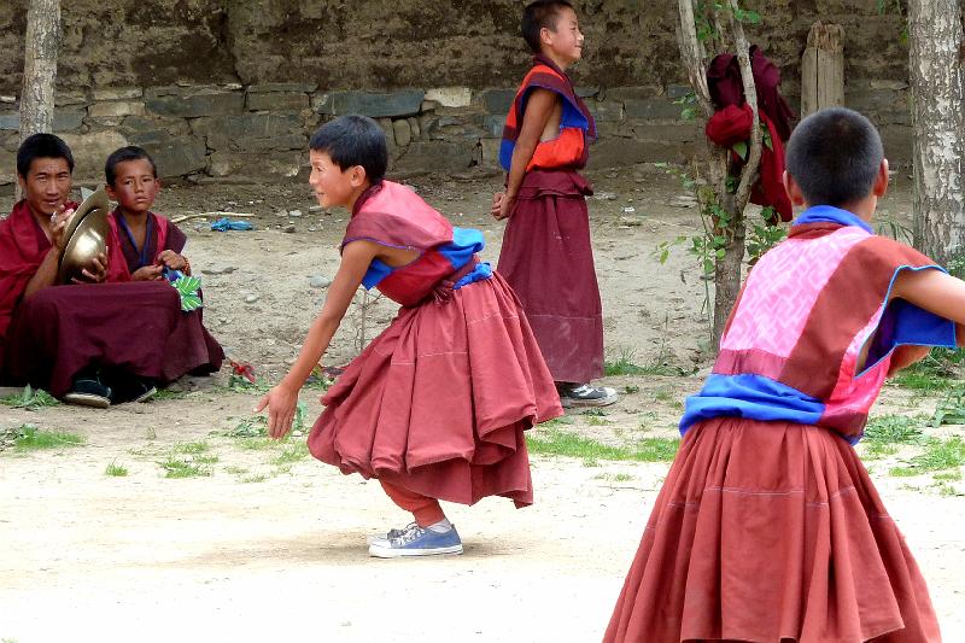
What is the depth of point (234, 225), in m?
18.953
